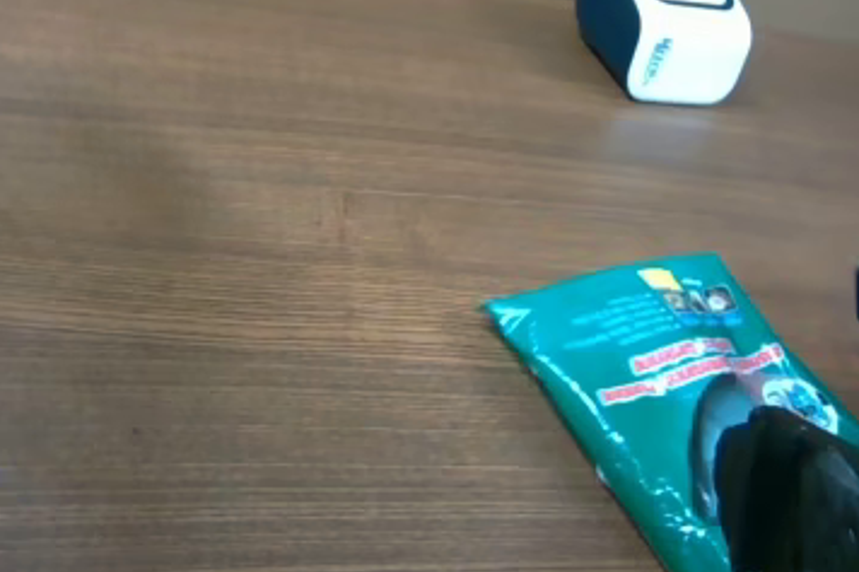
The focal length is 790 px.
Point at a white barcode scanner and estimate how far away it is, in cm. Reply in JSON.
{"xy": [657, 1], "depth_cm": 51.1}
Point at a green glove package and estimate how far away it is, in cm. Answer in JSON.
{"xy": [645, 341], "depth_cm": 32.4}
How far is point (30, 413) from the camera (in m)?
0.262
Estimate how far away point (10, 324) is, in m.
0.289
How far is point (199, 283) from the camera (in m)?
0.324
